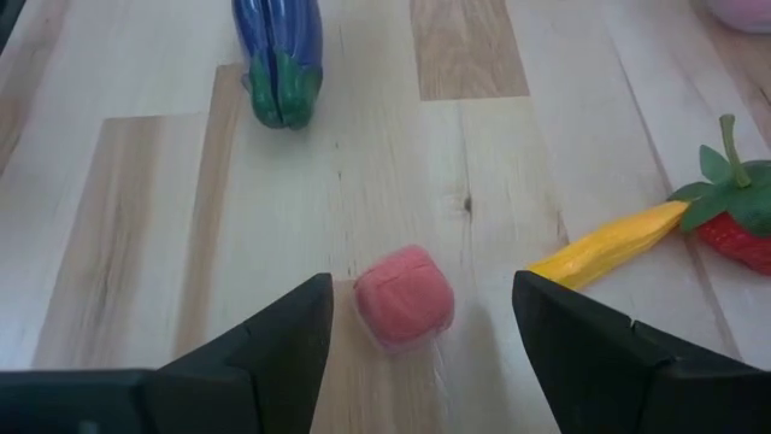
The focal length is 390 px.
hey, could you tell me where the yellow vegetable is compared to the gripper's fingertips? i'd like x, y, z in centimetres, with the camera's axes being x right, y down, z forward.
6.1, -1.0, 1.6
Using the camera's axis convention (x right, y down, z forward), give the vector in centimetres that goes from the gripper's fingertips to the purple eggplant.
-4.9, -7.6, 2.7
